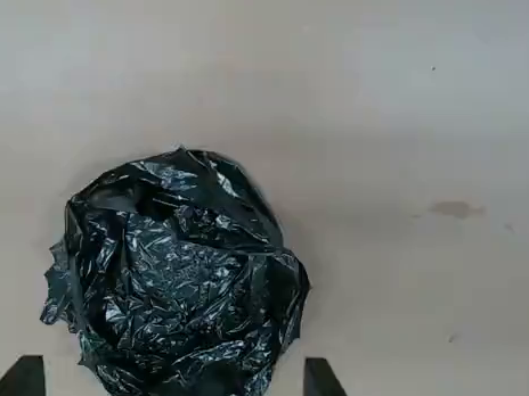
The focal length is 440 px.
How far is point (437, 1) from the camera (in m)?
0.533
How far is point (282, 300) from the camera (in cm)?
57.0
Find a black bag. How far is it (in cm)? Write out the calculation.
Location: (179, 289)
Opposite edges: (88, 185), (267, 384)
Size in the image = √((267 - 88)² + (384 - 185)²) = 268 px
Real size ≈ 35.9 cm
Distance = focal length × real size / size in the image = 440 × 35.9 / 268 = 58.9 cm
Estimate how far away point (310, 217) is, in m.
0.604
